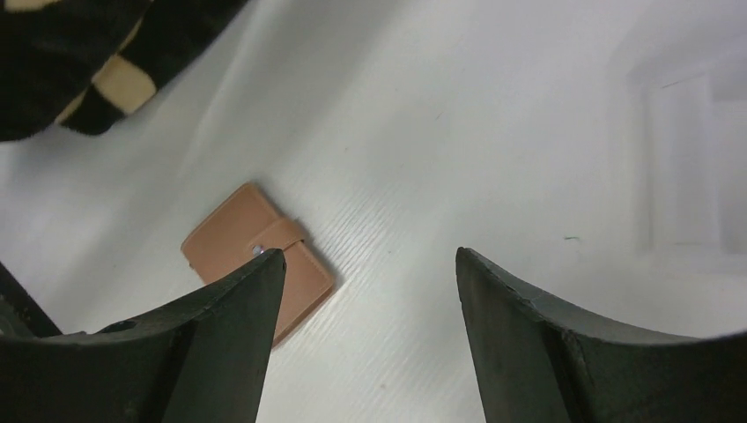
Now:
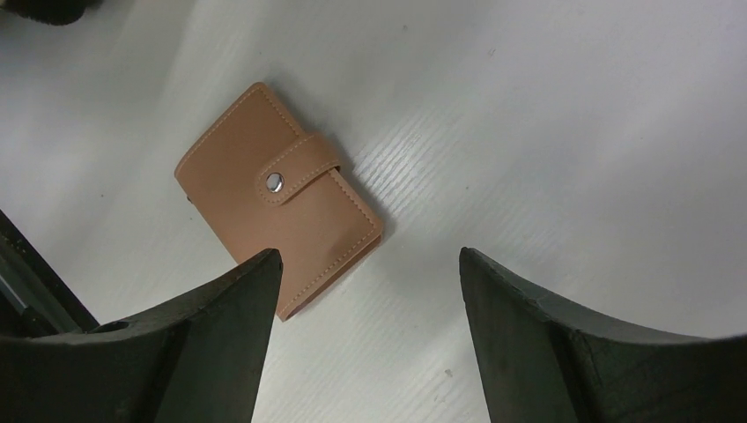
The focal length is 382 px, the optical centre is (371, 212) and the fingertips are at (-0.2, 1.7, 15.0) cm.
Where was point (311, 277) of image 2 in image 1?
[284, 317]
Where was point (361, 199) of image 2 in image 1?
[318, 262]
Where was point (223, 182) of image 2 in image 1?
[219, 253]
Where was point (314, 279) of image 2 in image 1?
[284, 320]
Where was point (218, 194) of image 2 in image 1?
[215, 261]
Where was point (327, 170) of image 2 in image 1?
[295, 242]
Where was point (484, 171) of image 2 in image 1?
[400, 240]
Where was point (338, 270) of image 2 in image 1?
[303, 312]
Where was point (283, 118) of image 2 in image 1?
[264, 208]
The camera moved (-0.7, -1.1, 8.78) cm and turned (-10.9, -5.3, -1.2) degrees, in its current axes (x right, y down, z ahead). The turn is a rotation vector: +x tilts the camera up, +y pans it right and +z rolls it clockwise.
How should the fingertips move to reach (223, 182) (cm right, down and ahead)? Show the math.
Match in image 1: (219, 253)
Lens distortion: small
With the camera's turn undone = (219, 253) rotated by (10.9, 5.3, 1.2) degrees = (259, 177)
Disparity in x = 259 - 223 = 36 px
Pixels from centre = 259 - 371 = -112 px
Depth = (focal length × move right - pixels from centre × move ahead) / disparity = (382 × (-0.7) - (-112) × 8.78) / 36 = (-267.4 - (-983.36)) / 36 = 715.96 / 36 = 19.9 cm
Right of the camera = (x - centre x) × depth / focal length = (223 - 371) × 19.9 / 382 = -7.7 cm
Down from the camera = (y - centre y) × depth / focal length = (182 - 212) × 19.9 / 382 = -1.6 cm
From the fingertips = (right, down, depth) - fingertips = (-7.7, -1.6, 19.9) - (-0.2, 1.7, 15.0) = (-7.5, -3.3, 4.9) cm
If I closed now, would that point be between the fingertips? no
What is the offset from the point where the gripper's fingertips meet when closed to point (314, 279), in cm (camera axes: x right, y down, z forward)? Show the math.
Match in image 1: (284, 320)
Lens distortion: small
With the camera's turn undone = (284, 320) rotated by (10.9, 5.3, 1.2) degrees = (321, 242)
Disparity in y = 242 - 279 = -37 px
Pixels from centre = 242 - 212 = 30 px
Depth = (focal length × move down - pixels from centre × move ahead) / disparity = (382 × (-1.1) - 30 × 8.78) / (-37) = (-420.2 - 263.4) / (-37) = -683.6 / (-37) = 18.5 cm
Right of the camera = (x - centre x) × depth / focal length = (314 - 371) × 18.5 / 382 = -2.8 cm
Down from the camera = (y - centre y) × depth / focal length = (279 - 212) × 18.5 / 382 = 3.2 cm
From the fingertips = (right, down, depth) - fingertips = (-2.8, 3.2, 18.5) - (-0.2, 1.7, 15.0) = (-2.6, 1.5, 3.5) cm
If I closed now, would that point be between the fingertips? no
